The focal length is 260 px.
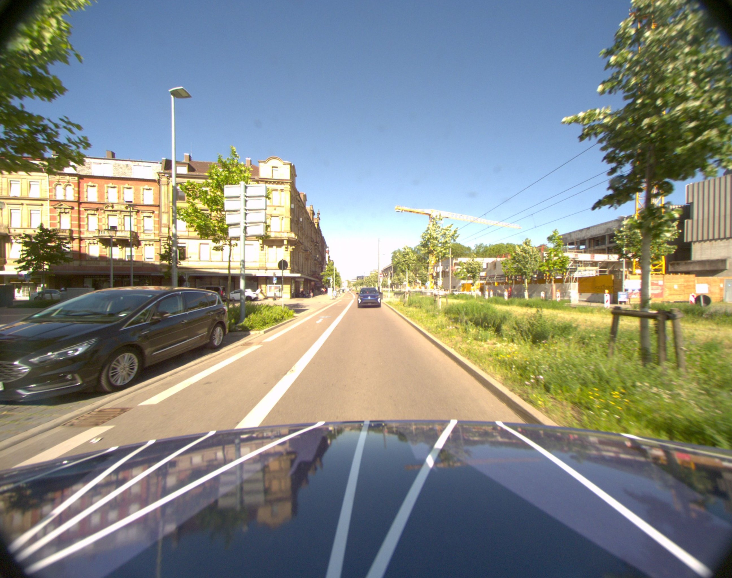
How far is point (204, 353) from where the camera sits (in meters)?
6.69

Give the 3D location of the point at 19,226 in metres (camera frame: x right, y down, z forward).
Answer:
(-42.20, -7.92, 31.15)

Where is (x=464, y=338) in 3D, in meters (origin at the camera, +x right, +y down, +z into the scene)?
(3.00, 1.43, 7.93)

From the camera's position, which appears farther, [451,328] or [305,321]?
[305,321]

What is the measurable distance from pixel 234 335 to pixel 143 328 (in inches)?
185

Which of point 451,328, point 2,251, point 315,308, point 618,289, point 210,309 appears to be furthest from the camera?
point 2,251

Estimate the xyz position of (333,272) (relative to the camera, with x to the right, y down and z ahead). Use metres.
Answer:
(-7.50, -4.31, 56.05)

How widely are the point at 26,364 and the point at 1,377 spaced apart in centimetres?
24

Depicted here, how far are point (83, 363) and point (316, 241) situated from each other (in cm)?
6691

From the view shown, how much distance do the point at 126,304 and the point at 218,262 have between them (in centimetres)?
3440

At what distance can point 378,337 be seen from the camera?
868 cm

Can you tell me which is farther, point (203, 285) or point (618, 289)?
point (203, 285)

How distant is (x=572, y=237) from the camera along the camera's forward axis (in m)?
63.6

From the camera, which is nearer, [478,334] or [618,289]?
[478,334]

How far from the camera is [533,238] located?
2378 centimetres

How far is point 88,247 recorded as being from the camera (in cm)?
3218

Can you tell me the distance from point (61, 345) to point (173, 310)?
1.91 metres

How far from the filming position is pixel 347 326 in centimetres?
1145

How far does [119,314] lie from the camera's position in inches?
231

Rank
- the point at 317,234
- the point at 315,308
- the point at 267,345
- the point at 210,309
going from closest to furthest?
the point at 210,309, the point at 267,345, the point at 315,308, the point at 317,234

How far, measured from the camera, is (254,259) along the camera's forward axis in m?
35.1

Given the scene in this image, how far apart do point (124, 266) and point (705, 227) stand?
80913 mm

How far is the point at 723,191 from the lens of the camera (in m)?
36.4
